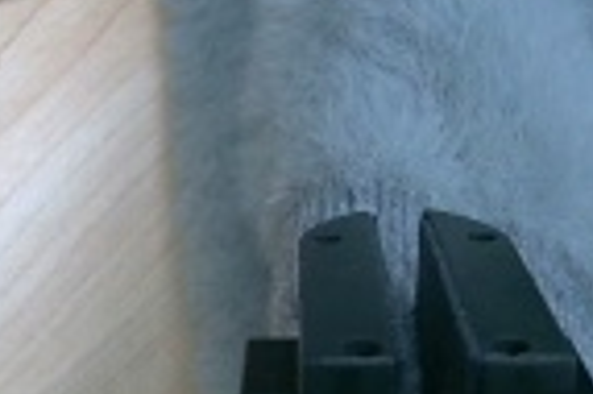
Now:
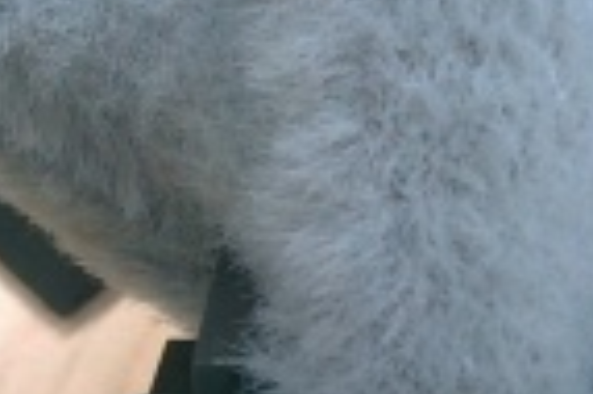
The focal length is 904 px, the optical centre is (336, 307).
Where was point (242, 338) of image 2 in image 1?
on the gripper
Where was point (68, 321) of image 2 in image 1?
out of view
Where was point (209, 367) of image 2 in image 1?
on the gripper
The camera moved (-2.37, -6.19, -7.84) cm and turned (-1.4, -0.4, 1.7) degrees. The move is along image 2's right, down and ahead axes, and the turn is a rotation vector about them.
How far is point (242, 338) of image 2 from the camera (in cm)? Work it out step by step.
In image 1: it moves with the camera, so can't triangulate
Depth ≈ 8.9 cm
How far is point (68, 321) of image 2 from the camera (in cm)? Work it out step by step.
In image 1: out of view, so can't triangulate
Depth ≈ 27.3 cm
